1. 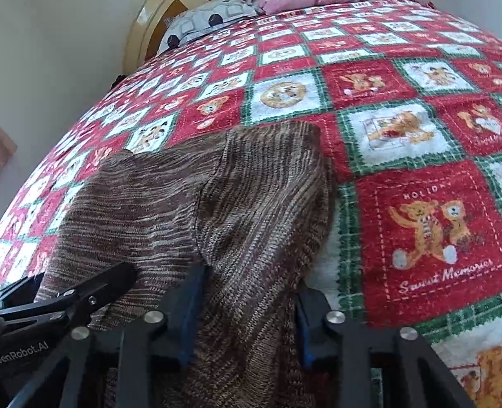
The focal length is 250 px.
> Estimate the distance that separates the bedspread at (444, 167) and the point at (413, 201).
~0.042 m
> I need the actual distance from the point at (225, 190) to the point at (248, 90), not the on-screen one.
~0.206 m
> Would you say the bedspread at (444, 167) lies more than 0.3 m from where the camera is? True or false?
false
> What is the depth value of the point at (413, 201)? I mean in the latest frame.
~0.117 m
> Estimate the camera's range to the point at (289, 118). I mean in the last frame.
~0.221 m
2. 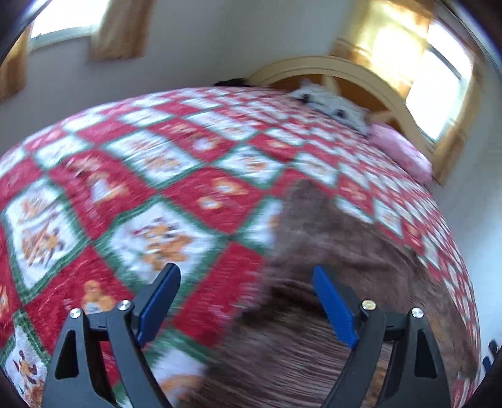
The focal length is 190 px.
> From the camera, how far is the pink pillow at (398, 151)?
~0.930 m
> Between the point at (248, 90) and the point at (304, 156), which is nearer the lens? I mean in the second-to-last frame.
the point at (304, 156)
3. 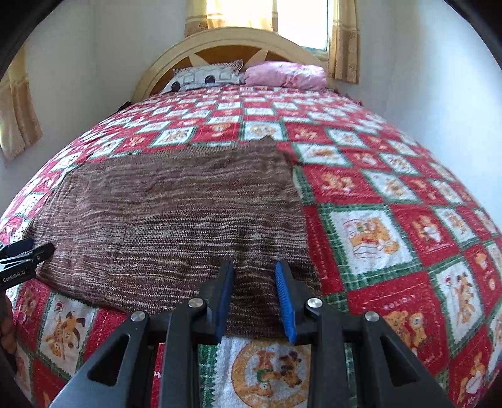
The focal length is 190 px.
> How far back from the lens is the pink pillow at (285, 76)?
~0.996 m
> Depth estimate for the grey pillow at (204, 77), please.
~1.082 m
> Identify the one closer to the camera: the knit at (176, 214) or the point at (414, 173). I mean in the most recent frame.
the knit at (176, 214)
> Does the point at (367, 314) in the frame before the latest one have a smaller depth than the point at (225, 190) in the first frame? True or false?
true
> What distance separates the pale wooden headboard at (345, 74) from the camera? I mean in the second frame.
~1.087 m
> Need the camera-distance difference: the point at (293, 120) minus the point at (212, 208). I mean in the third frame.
~0.271 m
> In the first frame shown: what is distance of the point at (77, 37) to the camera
~1.288 m
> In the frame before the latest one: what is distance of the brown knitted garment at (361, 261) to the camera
~0.191 m
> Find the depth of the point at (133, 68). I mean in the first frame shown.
~1.495 m
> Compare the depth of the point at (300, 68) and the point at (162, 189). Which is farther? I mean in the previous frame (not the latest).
the point at (300, 68)
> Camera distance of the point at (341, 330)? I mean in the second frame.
~0.065 m
